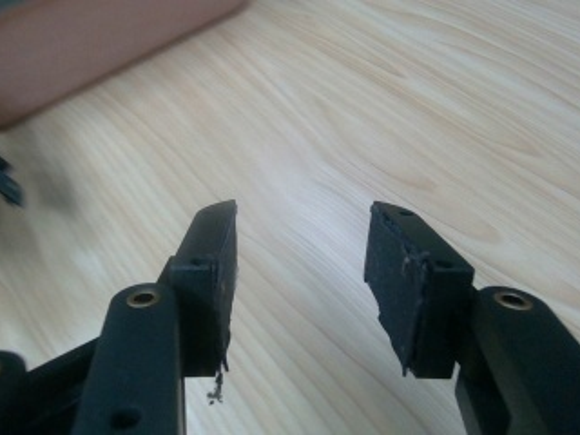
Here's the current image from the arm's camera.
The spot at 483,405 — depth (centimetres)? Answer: The spot at 483,405 sits about 6.7 centimetres away.
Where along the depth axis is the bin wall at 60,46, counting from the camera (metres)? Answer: Depth: 0.254 metres.
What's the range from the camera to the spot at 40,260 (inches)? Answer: 8.4 inches from the camera.
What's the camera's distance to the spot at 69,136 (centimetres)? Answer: It's roughly 26.3 centimetres from the lens.
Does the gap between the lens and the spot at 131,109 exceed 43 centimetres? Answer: No
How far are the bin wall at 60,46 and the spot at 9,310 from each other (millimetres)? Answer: Approximately 175 millimetres.
